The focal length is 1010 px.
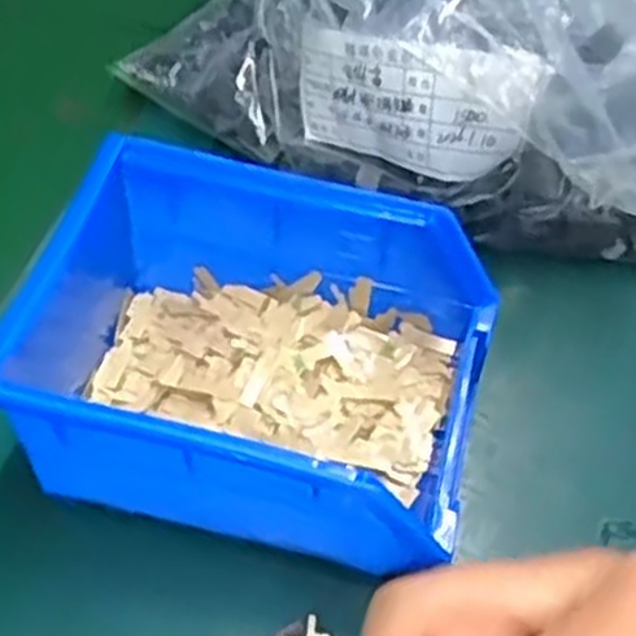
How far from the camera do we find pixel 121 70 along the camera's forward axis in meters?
0.467

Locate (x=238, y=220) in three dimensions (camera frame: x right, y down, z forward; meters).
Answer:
(-0.027, -0.033, 0.345)

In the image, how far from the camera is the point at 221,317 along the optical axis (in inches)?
14.31

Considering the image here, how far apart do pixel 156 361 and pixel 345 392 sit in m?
0.069

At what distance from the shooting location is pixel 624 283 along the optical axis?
413mm

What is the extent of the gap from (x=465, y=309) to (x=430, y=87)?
0.087 metres

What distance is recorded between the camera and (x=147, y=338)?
36.6cm

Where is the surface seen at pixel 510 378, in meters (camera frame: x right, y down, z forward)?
(0.073, 0.023, 0.375)

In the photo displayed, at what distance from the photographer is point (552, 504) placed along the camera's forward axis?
13.61 inches

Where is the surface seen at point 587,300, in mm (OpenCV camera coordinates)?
(111, -7, 407)

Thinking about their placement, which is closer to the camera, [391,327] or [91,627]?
[91,627]

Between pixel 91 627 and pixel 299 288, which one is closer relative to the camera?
pixel 91 627

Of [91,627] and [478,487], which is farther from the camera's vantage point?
[478,487]

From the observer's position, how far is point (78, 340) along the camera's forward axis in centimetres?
36.2

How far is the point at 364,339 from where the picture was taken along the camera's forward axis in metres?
0.351

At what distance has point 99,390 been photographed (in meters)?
0.352

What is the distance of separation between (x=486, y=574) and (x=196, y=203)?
18.7 cm

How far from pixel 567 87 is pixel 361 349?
11.7 cm

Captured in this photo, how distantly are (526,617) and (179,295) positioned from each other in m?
0.217

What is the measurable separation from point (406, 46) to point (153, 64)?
141 millimetres

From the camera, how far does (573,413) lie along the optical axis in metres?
0.372
